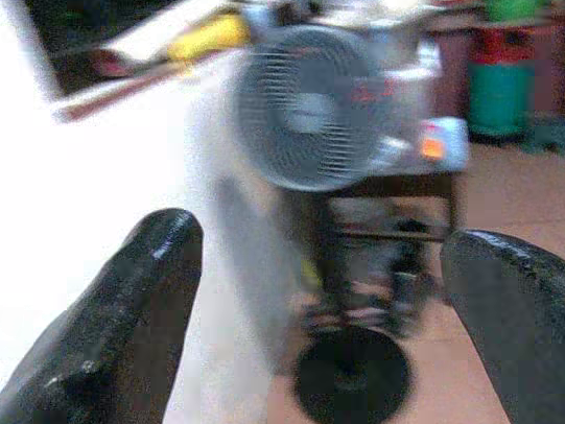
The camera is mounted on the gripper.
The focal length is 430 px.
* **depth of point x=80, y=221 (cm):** 49
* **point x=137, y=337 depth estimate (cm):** 7
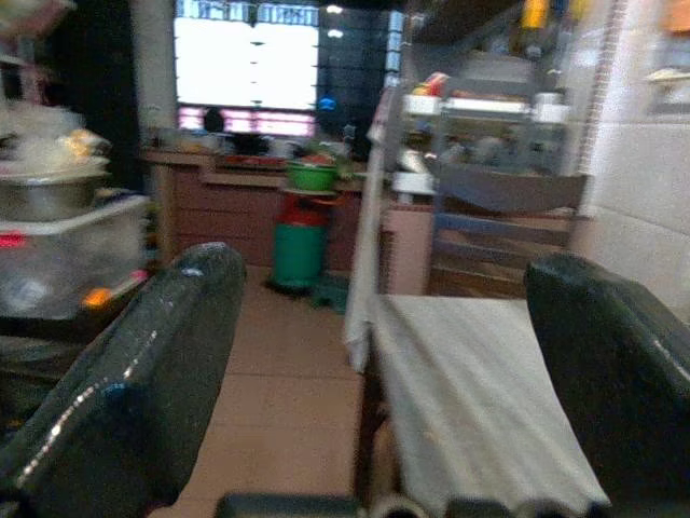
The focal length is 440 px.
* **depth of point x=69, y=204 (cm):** 109
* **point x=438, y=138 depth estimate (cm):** 119
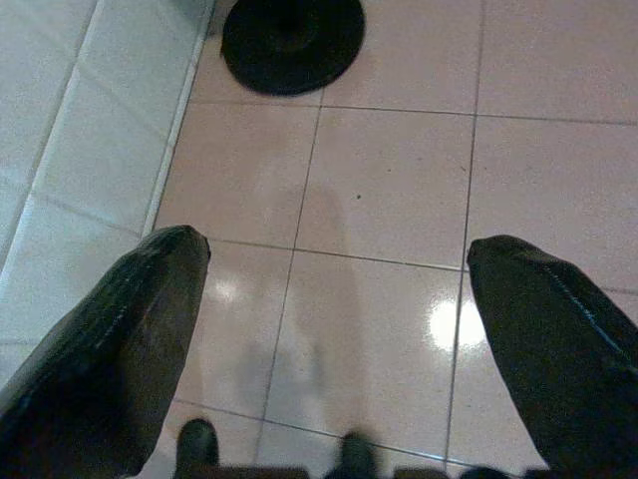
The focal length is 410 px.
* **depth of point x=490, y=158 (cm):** 74
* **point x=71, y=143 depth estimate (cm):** 60
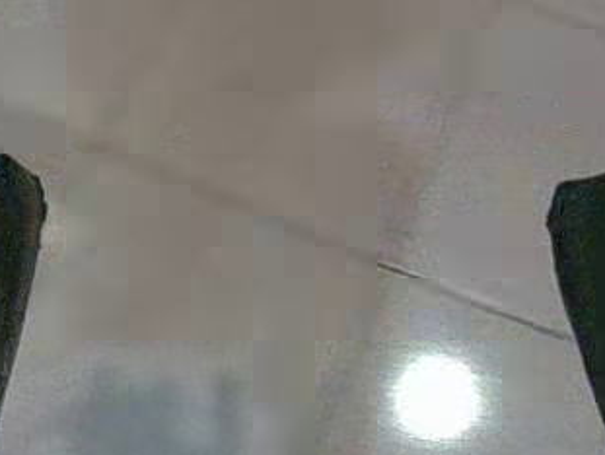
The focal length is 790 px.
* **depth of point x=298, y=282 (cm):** 75
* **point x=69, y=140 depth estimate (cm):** 79
